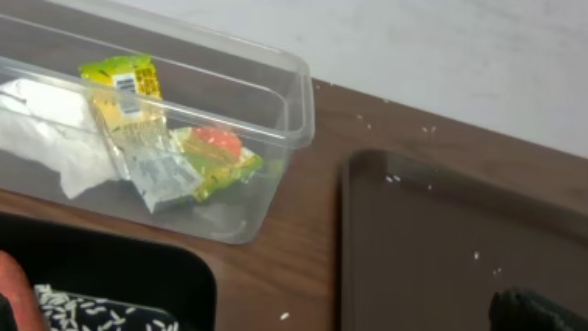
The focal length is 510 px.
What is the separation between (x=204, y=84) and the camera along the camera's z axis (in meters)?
0.400

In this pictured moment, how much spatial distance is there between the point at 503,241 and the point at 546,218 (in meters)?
0.083

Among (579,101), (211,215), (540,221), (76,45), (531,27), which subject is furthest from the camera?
(579,101)

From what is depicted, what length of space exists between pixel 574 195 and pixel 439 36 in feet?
0.748

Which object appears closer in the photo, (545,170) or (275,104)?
(275,104)

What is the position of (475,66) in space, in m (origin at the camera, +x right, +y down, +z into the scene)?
(0.216, -0.120, 0.615)

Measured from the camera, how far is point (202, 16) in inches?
23.03

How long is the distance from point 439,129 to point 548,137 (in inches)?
6.54

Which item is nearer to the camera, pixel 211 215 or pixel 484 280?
pixel 211 215

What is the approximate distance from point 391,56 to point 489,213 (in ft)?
0.741

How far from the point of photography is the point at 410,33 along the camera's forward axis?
594 millimetres

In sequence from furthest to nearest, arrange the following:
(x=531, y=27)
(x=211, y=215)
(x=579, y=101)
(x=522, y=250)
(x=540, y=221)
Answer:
(x=579, y=101) > (x=531, y=27) > (x=540, y=221) > (x=522, y=250) > (x=211, y=215)

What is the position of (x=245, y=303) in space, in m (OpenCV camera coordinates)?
(-0.030, 0.083, 0.309)

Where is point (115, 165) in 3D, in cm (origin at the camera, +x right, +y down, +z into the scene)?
(-10.9, 0.0, 30.1)

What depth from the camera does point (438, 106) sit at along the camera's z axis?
646mm

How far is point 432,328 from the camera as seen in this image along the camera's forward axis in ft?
1.112

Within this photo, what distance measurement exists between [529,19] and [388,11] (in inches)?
6.27

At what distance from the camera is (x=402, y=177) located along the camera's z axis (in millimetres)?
482

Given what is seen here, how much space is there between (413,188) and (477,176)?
0.102 m

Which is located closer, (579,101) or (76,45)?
(76,45)

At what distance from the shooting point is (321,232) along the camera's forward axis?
0.384m

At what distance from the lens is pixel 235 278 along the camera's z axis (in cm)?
32.1

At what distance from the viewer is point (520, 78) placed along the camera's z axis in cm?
62.3
